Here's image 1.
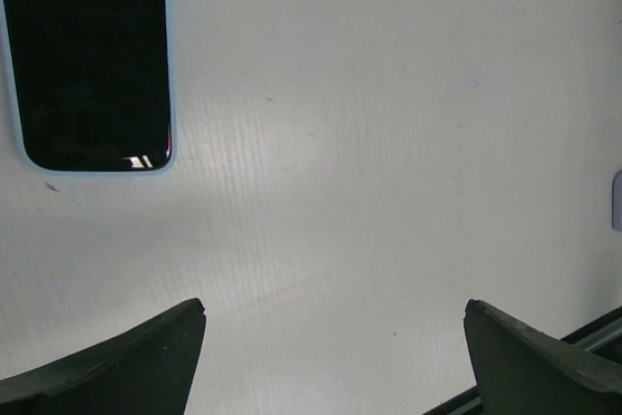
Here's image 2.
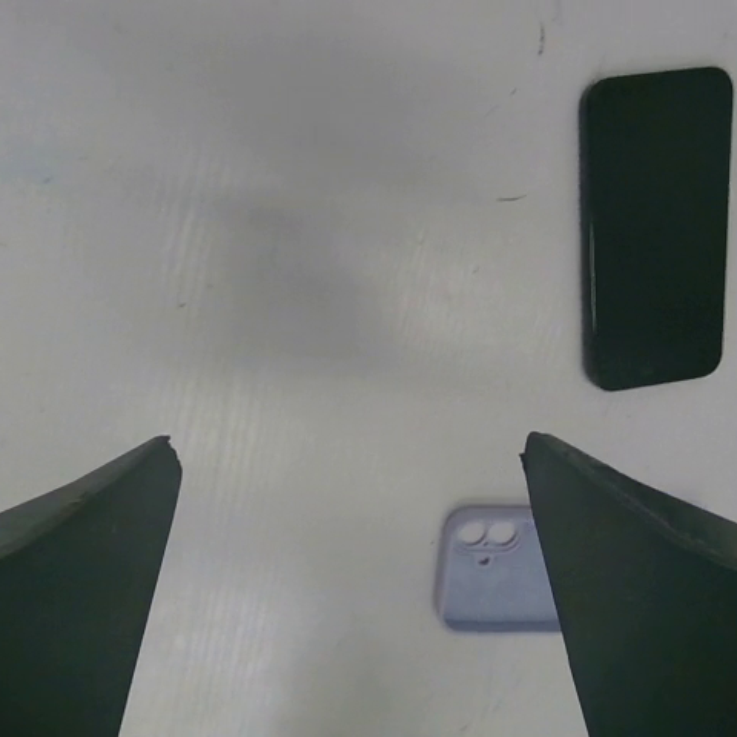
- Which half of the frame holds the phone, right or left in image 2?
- Right
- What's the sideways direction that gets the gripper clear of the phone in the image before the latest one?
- Right
